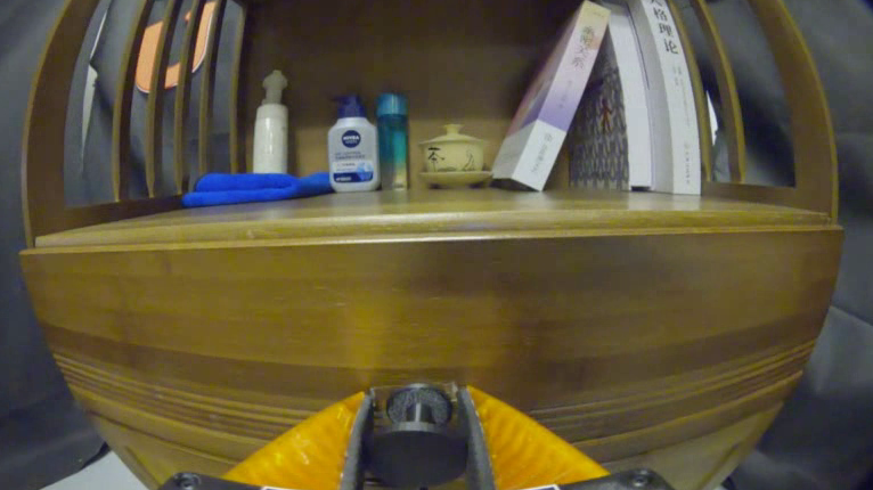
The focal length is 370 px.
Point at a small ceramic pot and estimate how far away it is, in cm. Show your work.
Location: (453, 152)
Edge pixels: (421, 149), (485, 147)
Span in the image = √((485 − 421)² + (149 − 147)²) = 64 px
Real span ≈ 6.8 cm
Depth = focal length × real span / span in the image = 370 × 6.8 / 64 = 39.3 cm
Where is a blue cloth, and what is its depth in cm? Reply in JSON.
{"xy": [225, 189], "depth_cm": 32.3}
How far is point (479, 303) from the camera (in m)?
0.126
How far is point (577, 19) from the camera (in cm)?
25.0
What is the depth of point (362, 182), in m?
0.414
